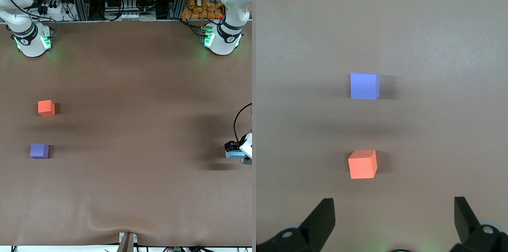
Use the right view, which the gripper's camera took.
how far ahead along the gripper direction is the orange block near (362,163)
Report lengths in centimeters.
36.9 cm

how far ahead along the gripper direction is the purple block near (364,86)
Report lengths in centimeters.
33.4 cm

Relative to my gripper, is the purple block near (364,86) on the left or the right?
Left

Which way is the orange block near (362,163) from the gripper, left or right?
Left

